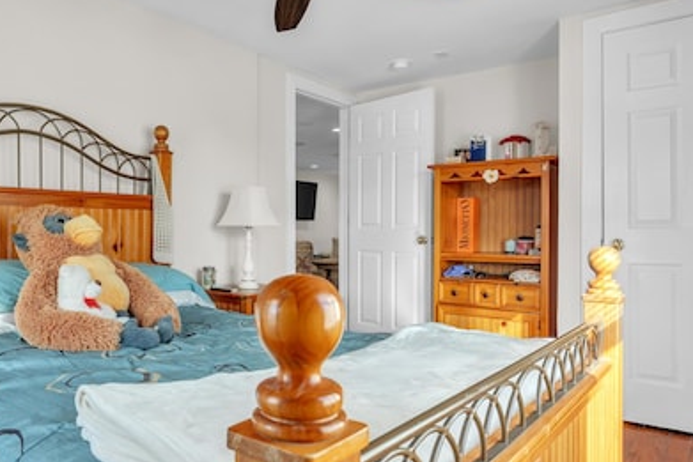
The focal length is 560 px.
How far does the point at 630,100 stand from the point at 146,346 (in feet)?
9.78

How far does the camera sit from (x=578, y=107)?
3.54 meters

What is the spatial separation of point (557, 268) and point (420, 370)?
258cm

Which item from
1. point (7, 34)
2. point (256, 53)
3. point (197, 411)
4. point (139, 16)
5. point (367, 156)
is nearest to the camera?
point (197, 411)

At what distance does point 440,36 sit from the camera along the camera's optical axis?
12.2ft

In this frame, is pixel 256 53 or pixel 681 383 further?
pixel 256 53

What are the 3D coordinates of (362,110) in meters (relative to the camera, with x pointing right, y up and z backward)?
(0.11, 0.98, -4.65)

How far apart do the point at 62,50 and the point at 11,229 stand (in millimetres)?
973

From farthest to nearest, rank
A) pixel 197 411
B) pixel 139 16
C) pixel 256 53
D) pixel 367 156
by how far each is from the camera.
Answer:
pixel 367 156, pixel 256 53, pixel 139 16, pixel 197 411

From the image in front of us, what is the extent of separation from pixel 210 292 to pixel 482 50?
250cm

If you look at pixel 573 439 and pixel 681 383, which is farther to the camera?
pixel 681 383

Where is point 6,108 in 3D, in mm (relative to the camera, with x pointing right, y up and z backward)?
(-1576, 568, -2401)

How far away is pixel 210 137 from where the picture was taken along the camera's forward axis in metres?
3.55

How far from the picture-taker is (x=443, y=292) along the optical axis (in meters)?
4.17

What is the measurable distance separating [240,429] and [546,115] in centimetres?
422

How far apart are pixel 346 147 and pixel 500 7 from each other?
1.82m

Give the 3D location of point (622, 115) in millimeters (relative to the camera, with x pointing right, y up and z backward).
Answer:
(1541, 648, -3423)

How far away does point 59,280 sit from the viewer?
1862 mm

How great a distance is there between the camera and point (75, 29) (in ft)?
8.96

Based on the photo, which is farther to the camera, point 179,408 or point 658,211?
point 658,211

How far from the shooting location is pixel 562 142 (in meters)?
3.60

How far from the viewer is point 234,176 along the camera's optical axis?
3.74 metres

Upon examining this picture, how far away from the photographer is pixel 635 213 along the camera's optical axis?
3.38 meters
